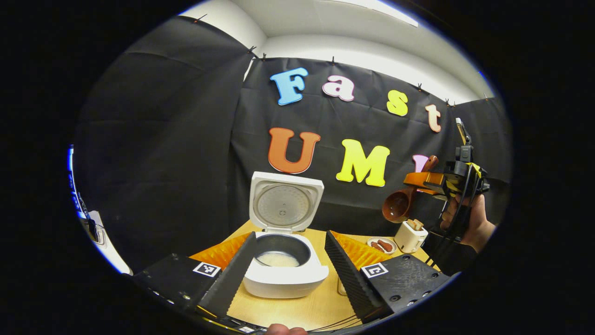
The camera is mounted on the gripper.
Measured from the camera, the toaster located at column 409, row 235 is 20.0 in away.
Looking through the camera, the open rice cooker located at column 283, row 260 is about 16.8 in away.
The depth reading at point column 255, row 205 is 17.4 in.
